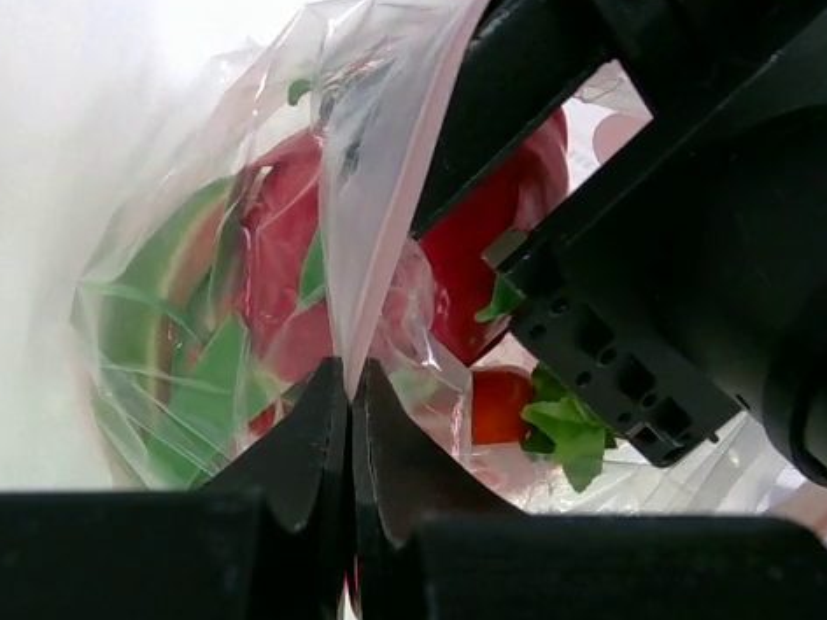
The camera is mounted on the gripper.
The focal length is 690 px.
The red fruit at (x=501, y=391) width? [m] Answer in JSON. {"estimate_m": 0.014}
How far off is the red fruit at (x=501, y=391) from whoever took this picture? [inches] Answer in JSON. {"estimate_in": 7.1}
